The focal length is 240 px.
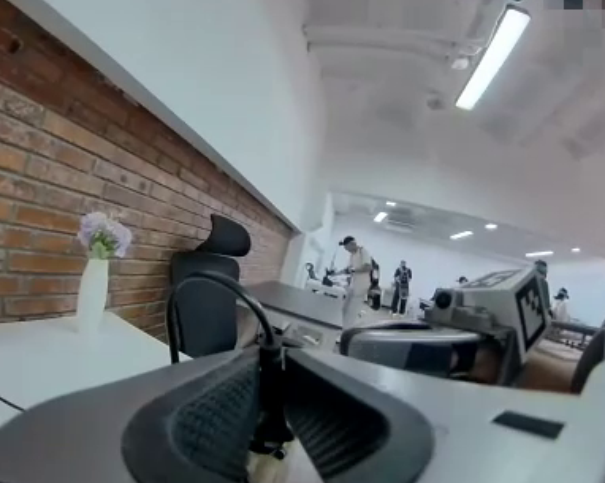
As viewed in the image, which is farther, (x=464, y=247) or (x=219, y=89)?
(x=464, y=247)

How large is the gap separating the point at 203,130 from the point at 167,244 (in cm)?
49.4

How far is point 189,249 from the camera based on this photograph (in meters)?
1.07

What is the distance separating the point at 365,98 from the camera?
267.6 centimetres

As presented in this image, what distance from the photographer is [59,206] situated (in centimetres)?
43.4

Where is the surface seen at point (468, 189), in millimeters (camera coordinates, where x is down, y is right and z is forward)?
(-676, 2237, 2912)

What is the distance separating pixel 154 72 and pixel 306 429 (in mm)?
779

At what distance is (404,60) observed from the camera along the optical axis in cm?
187.4

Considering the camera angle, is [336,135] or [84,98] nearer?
[84,98]

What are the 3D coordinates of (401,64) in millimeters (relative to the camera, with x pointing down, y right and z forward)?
(-1681, 997, 1927)

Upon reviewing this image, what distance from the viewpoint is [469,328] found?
18.0cm

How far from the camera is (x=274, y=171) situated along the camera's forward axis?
1.61m

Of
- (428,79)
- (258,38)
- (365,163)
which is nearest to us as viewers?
(258,38)

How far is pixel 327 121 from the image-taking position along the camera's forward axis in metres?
3.12

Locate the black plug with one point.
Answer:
(268,415)

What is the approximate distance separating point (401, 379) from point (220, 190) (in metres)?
1.30

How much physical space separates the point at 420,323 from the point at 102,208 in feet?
2.67

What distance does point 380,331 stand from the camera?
0.17 m
